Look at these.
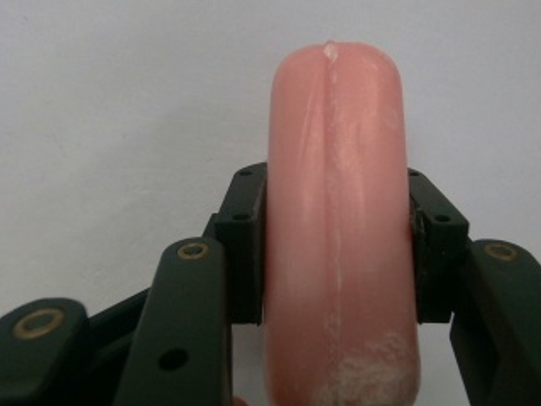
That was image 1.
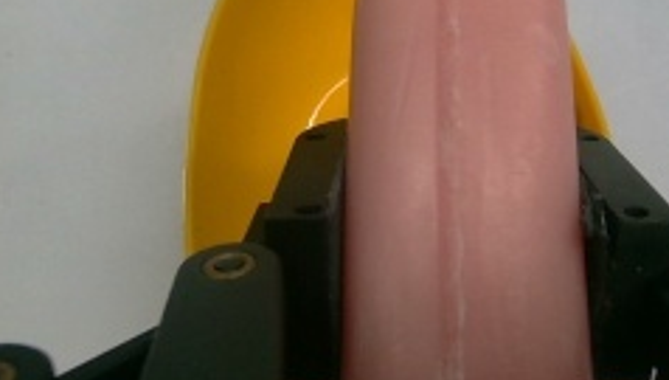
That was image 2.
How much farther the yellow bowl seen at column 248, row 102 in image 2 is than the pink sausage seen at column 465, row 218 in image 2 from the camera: 5.7 centimeters.
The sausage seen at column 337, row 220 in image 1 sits 6.2 centimeters from the camera.
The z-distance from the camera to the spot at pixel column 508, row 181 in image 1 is 12.6 centimeters.
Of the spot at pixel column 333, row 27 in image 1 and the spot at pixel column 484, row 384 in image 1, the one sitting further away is the spot at pixel column 333, row 27 in image 1.
